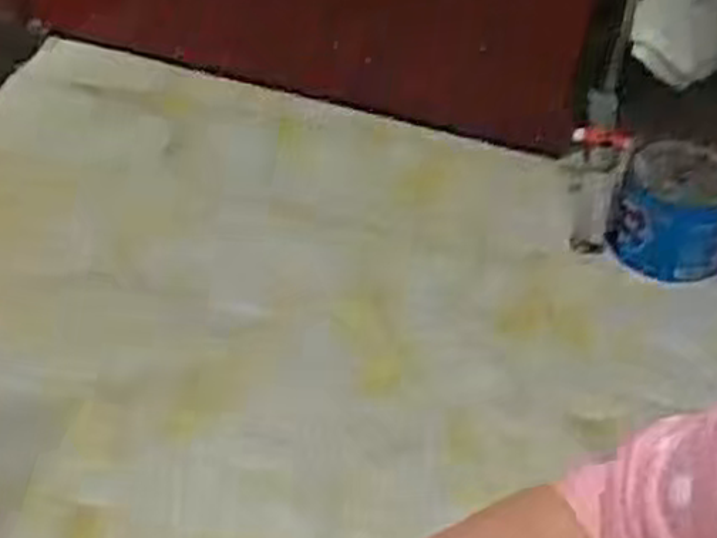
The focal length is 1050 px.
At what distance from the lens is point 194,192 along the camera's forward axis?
5.065ft

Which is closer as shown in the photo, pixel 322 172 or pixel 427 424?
pixel 427 424

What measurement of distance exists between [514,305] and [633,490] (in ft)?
3.722

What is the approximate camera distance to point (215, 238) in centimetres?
155.5

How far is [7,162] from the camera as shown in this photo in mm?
1460

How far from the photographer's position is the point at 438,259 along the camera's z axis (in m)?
1.564

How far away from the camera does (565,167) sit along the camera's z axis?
64.58 inches

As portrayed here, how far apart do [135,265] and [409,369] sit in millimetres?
461

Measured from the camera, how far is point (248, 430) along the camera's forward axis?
1107mm

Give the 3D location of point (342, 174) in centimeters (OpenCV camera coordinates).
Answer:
(-2.5, -14.4, 159.4)

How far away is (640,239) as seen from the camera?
4.881 ft

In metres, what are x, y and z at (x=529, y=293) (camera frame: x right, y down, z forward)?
(0.239, 0.035, 1.501)

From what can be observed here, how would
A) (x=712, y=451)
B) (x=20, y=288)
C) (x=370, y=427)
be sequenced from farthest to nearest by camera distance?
(x=20, y=288) > (x=370, y=427) > (x=712, y=451)

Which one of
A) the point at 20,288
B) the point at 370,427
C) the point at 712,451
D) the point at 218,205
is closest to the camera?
the point at 712,451

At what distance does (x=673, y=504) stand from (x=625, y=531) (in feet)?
0.083

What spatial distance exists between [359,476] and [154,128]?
0.660 m

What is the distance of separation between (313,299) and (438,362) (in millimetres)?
309

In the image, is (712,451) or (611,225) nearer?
(712,451)

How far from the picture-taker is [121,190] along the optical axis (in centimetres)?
151.7

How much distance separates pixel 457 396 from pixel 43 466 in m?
0.495

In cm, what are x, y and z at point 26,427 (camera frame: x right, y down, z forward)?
(-35.3, 16.9, 109.2)

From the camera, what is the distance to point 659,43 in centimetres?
158.5

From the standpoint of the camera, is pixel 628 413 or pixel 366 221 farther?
pixel 366 221
